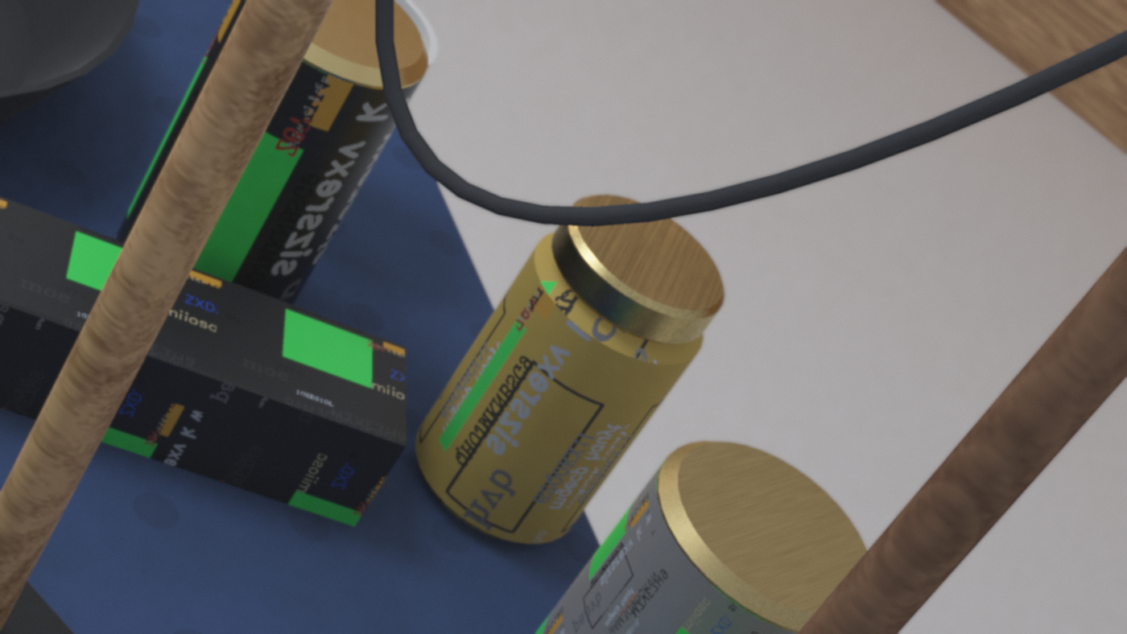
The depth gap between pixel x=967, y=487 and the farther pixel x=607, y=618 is 0.23 m.
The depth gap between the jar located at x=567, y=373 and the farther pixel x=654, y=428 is 1.31 m.
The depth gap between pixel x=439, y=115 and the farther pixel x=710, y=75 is 0.43 m.
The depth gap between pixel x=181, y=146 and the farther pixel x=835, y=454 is 1.64 m.
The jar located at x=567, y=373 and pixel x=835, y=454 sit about 1.47 m from each other.
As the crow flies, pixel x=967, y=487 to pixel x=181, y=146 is 0.19 m.
